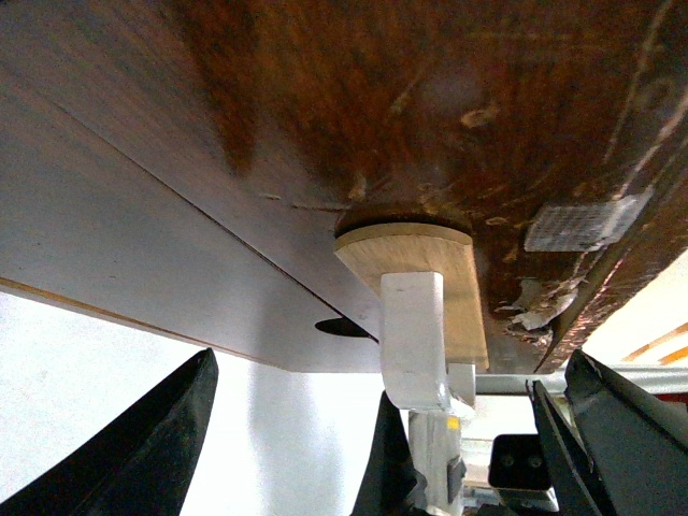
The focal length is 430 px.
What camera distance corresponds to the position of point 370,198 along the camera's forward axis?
0.069 m

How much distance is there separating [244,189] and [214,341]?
186 mm

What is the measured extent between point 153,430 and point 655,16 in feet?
0.288

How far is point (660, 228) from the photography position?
2.89 inches

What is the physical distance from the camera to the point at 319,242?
0.088 meters

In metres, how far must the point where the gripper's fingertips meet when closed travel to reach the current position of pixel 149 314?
0.120

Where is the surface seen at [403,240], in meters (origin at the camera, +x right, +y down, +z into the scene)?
(0.011, -0.004, 0.076)

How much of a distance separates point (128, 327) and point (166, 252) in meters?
0.131

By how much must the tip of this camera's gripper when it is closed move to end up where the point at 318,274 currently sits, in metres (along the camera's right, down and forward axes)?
(-0.015, -0.019, 0.006)

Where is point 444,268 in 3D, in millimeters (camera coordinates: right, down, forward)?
(20, 1, 87)

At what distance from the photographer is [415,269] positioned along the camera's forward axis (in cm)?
8.7

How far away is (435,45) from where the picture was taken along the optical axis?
42 mm

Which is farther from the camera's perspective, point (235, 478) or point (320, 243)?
point (235, 478)

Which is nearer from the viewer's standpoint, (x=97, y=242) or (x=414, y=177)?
(x=414, y=177)

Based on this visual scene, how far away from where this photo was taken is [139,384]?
8.48 inches

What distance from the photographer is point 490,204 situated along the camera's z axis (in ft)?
0.224

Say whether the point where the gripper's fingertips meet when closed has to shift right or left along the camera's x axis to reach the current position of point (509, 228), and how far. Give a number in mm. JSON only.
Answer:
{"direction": "right", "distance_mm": 20}

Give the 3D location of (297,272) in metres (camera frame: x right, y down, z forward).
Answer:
(-0.012, 0.002, 0.107)

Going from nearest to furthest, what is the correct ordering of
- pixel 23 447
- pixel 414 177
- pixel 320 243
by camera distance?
pixel 414 177, pixel 320 243, pixel 23 447

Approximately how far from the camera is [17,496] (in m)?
0.062

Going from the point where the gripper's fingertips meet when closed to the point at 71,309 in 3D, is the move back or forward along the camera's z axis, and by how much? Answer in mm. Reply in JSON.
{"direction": "forward", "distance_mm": 77}

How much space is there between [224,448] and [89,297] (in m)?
0.165

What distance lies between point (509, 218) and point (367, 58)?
40mm

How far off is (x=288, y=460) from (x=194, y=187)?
34.5 centimetres

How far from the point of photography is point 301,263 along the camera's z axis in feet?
0.331

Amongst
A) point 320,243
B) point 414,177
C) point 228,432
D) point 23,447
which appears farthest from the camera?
point 228,432
